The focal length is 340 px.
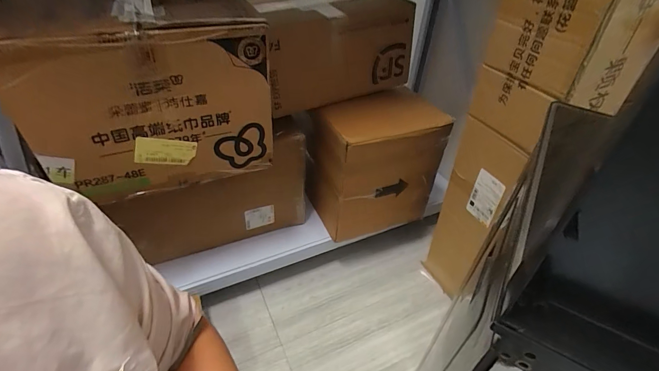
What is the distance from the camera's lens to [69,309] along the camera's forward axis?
0.680 ft

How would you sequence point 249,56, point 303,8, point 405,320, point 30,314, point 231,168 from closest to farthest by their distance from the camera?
point 30,314
point 249,56
point 231,168
point 303,8
point 405,320

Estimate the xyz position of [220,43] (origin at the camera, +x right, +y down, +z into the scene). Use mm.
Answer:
(-183, -238, 568)

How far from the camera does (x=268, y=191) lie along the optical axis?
3.069 feet

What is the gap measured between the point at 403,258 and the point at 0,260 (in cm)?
109.0

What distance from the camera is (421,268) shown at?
3.668ft

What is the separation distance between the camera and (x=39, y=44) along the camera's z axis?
46.2 centimetres

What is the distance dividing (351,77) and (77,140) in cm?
63.0

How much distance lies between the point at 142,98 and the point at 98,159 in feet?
0.430

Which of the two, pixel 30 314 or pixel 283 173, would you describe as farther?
pixel 283 173

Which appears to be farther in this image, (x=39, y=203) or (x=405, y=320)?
(x=405, y=320)

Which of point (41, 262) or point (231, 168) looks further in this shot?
point (231, 168)

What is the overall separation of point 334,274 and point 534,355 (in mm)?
952

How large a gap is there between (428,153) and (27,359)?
2.720 ft

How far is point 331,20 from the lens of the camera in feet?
2.660

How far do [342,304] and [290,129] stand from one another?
0.534 m

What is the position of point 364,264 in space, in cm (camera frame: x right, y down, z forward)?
(11.7, 26.3, 113.5)

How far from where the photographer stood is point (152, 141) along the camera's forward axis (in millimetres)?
608

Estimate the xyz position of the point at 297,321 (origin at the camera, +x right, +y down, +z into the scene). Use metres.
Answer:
(-0.090, 0.387, 0.963)

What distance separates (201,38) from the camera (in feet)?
1.756

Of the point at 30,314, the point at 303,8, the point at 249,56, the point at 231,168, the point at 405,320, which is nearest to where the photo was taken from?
the point at 30,314

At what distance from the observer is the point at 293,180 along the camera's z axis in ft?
3.042

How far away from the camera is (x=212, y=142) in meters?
0.659
